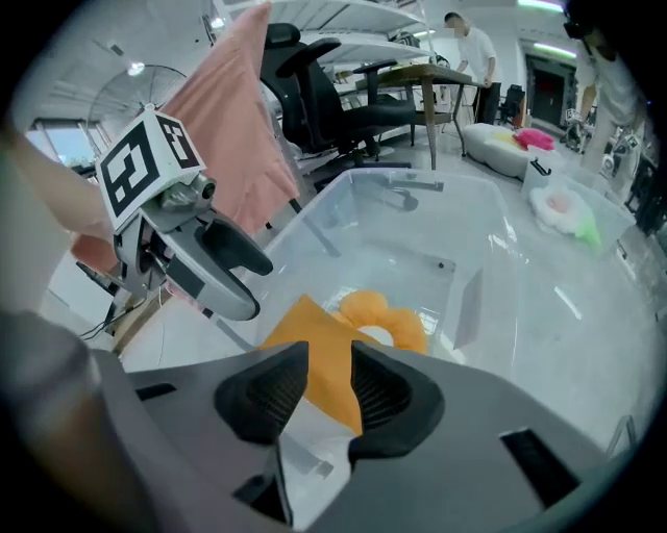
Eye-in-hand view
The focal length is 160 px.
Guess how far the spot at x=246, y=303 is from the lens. 0.110 m
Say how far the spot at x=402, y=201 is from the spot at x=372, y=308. 0.334 m
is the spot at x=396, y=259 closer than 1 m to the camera yes
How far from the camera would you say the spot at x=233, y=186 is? 0.308 m
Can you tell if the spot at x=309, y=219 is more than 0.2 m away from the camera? yes
